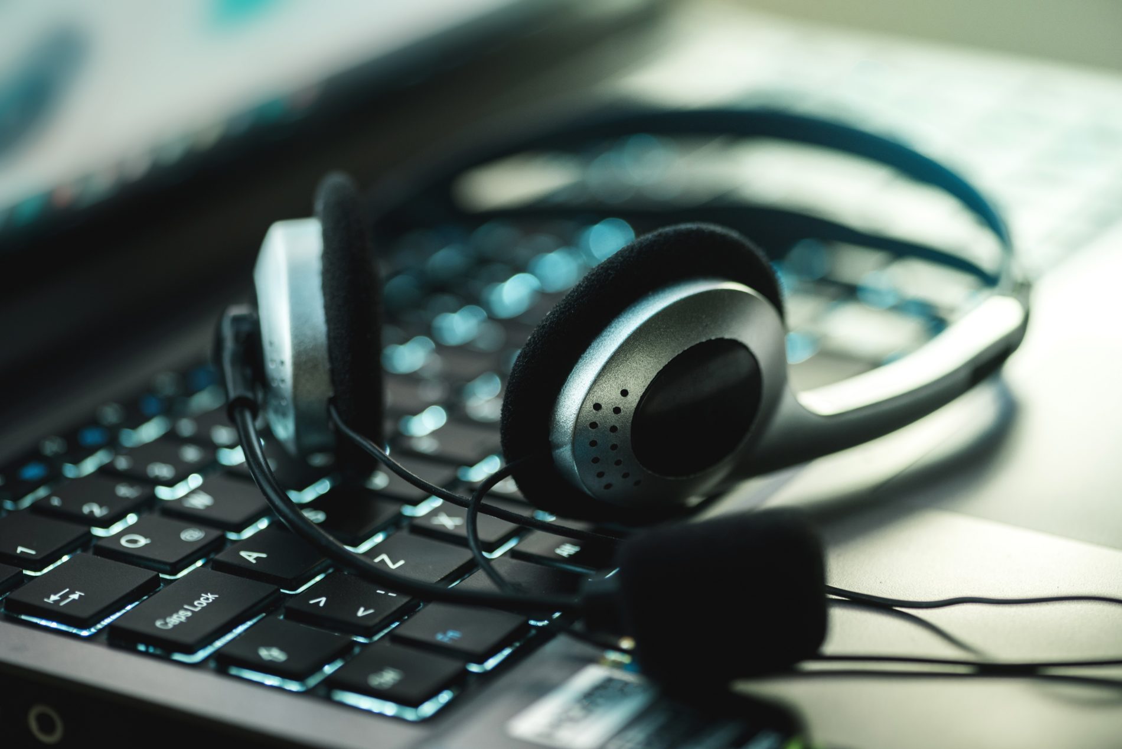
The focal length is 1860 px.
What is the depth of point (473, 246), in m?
0.500
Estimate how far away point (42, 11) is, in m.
0.429
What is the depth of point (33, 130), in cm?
43.4
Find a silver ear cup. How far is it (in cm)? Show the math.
Location: (294, 335)
Edges: (290, 220), (301, 453)
Apparent size = sqrt((301 - 290)**2 + (453 - 220)**2) = 233 px
Real size ~ 4.4 cm
Depth = focal length * real size / apparent size = 1860 * 4.4 / 233 = 35.1 cm
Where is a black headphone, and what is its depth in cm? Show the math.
Location: (622, 391)
Edges: (224, 368), (981, 380)
Apparent size = sqrt((981 - 224)**2 + (380 - 368)**2) = 757 px
Real size ~ 13.6 cm
Depth = focal length * real size / apparent size = 1860 * 13.6 / 757 = 33.4 cm
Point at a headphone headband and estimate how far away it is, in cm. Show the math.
Location: (858, 392)
Edges: (486, 132), (1002, 361)
Apparent size = sqrt((1002 - 486)**2 + (361 - 132)**2) = 565 px
Real size ~ 11.7 cm
Depth = focal length * real size / apparent size = 1860 * 11.7 / 565 = 38.5 cm
